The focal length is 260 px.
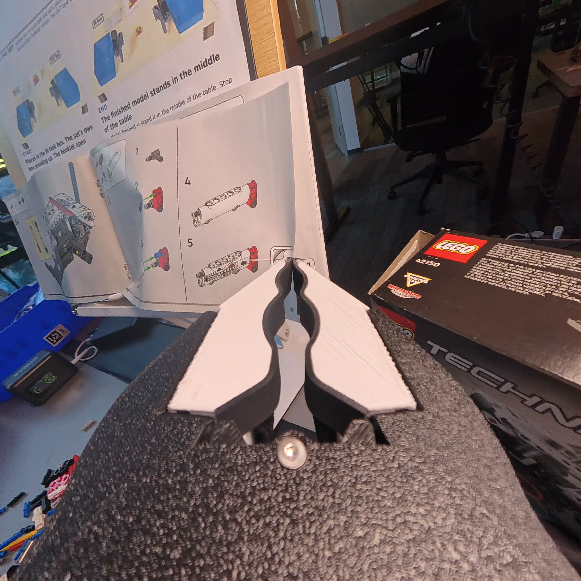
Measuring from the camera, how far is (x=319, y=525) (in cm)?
4.3

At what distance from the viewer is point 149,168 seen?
185mm

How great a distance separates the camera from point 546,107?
91.09 inches

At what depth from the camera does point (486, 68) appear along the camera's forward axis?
133.0cm

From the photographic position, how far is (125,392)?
69 millimetres

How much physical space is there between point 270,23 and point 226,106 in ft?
0.154

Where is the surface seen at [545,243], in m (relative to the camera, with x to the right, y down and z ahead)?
(1.169, -0.219, 1.158)

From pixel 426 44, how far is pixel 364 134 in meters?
2.576

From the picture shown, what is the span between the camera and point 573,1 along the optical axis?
1721 mm

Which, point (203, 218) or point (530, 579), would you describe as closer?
point (530, 579)

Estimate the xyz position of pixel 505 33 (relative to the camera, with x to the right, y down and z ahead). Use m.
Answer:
(0.858, -1.026, 0.998)

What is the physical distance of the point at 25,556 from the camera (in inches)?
10.55

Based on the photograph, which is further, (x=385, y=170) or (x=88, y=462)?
(x=385, y=170)

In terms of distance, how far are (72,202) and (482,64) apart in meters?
1.953

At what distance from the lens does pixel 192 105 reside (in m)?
0.163

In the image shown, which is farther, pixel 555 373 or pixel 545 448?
pixel 545 448

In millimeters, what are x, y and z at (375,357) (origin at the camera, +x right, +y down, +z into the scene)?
(26, 20, 77)

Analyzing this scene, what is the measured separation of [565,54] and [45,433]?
220.0 cm

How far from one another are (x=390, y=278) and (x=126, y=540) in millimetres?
182

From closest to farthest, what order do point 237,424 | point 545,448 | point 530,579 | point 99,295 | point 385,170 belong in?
point 530,579 → point 237,424 → point 545,448 → point 99,295 → point 385,170

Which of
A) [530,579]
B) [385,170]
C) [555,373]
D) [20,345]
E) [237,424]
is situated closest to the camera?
[530,579]

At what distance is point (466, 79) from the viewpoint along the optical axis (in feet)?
4.712

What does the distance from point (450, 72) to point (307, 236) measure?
2.037 m
